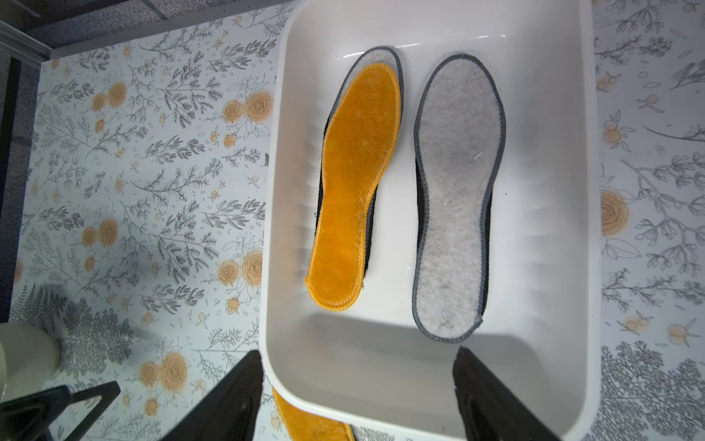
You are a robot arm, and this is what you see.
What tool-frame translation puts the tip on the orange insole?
To land the fingertips on the orange insole, translate the gripper 0.003 metres to the left, 0.011 metres up and 0.170 metres forward.

